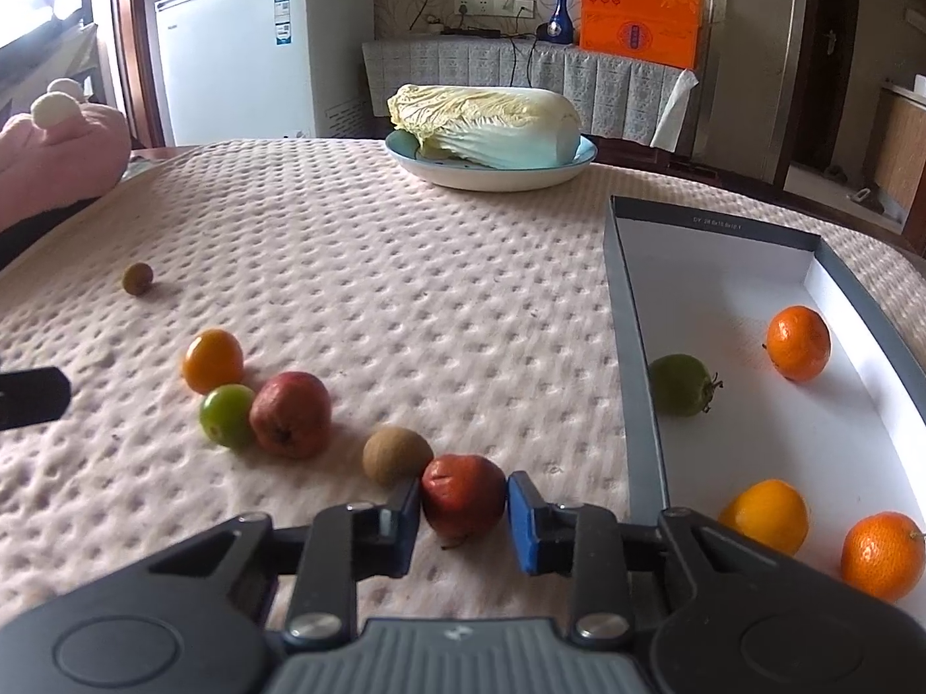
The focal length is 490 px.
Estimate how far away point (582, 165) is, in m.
0.393
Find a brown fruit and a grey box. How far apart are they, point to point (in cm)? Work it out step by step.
Brown fruit: pixel (397, 455), depth: about 17.3 cm
Grey box: pixel (641, 382), depth: about 17.7 cm
Difference in the image plane: about 9.5 cm
Depth difference = 17.7 - 17.3 = 0.4 cm
Total distance = sqrt(difference in the image plane^2 + depth difference^2) = sqrt(9.5^2 + 0.4^2) = 9.5 cm
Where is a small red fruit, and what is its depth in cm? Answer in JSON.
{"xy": [463, 495], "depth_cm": 13.4}
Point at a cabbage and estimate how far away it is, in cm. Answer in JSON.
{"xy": [486, 125], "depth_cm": 40.0}
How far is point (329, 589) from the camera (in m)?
0.065
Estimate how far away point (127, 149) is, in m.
0.461
